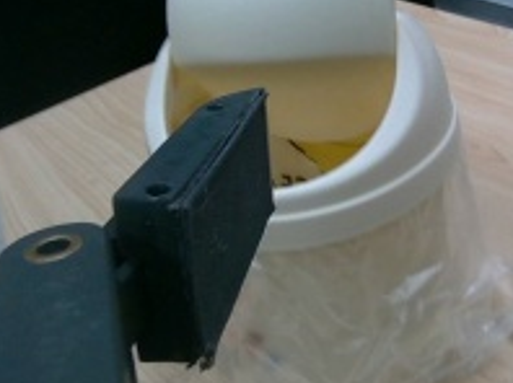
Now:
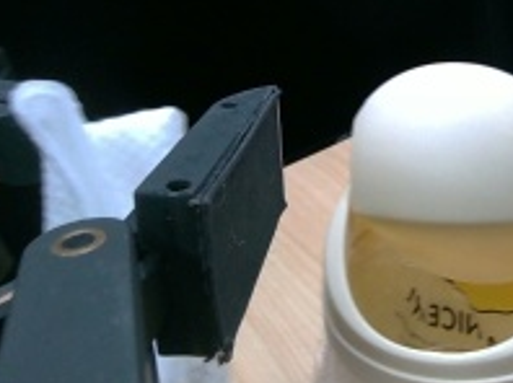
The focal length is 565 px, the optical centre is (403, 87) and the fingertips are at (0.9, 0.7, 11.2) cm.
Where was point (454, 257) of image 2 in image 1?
[289, 108]
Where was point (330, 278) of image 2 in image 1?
[149, 131]
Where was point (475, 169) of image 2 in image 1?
[296, 2]
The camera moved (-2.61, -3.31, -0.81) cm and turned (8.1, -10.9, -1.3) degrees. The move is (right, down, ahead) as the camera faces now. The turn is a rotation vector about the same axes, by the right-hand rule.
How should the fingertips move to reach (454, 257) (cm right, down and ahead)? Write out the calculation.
Match in image 1: (289, 108)
Lens distortion: small
With the camera's turn undone = (289, 108) rotated by (-8.1, 10.9, 1.3) degrees = (396, 187)
Disparity in y = 187 - 257 = -70 px
Pixels from centre = 187 - 87 = 100 px
Depth = (focal length * move down - pixels from centre * move ahead) / disparity = (565 * (-3.31) - 100 * (-0.81)) / (-70) = (-1870.15 - (-81)) / (-70) = -1789.15 / (-70) = 25.6 cm
Right of the camera = (x - centre x) * depth / focal length = (454 - 403) * 25.6 / 565 = 2.3 cm
Down from the camera = (y - centre y) * depth / focal length = (257 - 87) * 25.6 / 565 = 7.7 cm
From the fingertips = (right, down, depth) - fingertips = (2.3, 7.7, 25.6) - (0.9, 0.7, 11.2) = (1.4, 7.0, 14.4) cm
Between the fingers? no
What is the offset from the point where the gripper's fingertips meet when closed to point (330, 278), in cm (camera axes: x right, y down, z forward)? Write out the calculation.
Match in image 1: (149, 131)
Lens distortion: small
With the camera's turn undone = (149, 131) rotated by (-8.1, 10.9, 1.3) degrees = (264, 203)
Disparity in y = 203 - 278 = -75 px
Pixels from centre = 203 - 87 = 116 px
Depth = (focal length * move down - pixels from centre * move ahead) / disparity = (565 * (-3.31) - 116 * (-0.81)) / (-75) = (-1870.15 - (-93.96)) / (-75) = -1776.19 / (-75) = 23.7 cm
Right of the camera = (x - centre x) * depth / focal length = (330 - 403) * 23.7 / 565 = -3.1 cm
Down from the camera = (y - centre y) * depth / focal length = (278 - 87) * 23.7 / 565 = 8.0 cm
From the fingertips = (right, down, depth) - fingertips = (-3.1, 8.0, 23.7) - (0.9, 0.7, 11.2) = (-4.0, 7.3, 12.5) cm
Between the fingers? no
